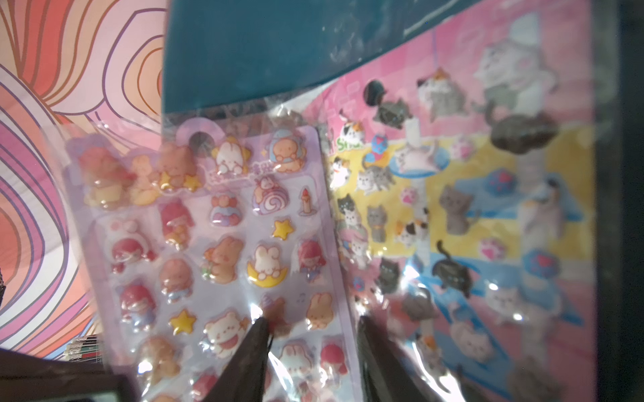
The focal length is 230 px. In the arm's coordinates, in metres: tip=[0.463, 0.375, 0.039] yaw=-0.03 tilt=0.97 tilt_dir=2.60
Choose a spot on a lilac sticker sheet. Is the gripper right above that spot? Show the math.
Lilac sticker sheet: at (223, 216)
Where the gripper would land: (326, 322)
Error right in the image ≈ -0.031 m
Error up in the image ≈ 0.044 m
Image right, in the arm's axes = (cos(yaw), sin(yaw)) = (cos(-0.03), sin(-0.03)) = (1.000, -0.030)
Image up, in the arm's axes = (-sin(yaw), cos(yaw)) = (0.030, 1.000)
Move = error right × image right + error up × image up = -0.031 × (1.000, -0.030) + 0.044 × (0.030, 1.000) = (-0.030, 0.045) m
Target = tip + move = (0.463, 0.375) + (-0.030, 0.045) = (0.433, 0.420) m
Distance to move = √((-0.030)² + 0.045²) = 0.054 m
Lined up (within 0.02 m)? 0.054 ≥ 0.02, so no
